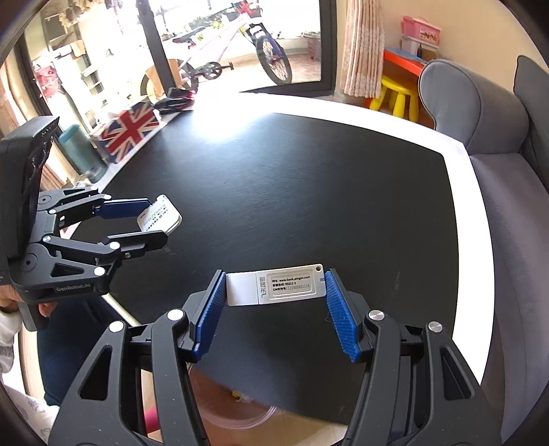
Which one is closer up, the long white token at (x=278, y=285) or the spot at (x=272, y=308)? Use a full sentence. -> Of the long white token at (x=278, y=285) and the spot at (x=272, y=308), the camera is closer to the long white token at (x=278, y=285).
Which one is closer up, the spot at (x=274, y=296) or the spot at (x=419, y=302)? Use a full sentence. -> Of the spot at (x=274, y=296) and the spot at (x=419, y=302), the camera is closer to the spot at (x=274, y=296).
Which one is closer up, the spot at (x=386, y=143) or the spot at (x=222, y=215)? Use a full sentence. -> Of the spot at (x=386, y=143) and the spot at (x=222, y=215), the camera is closer to the spot at (x=222, y=215).
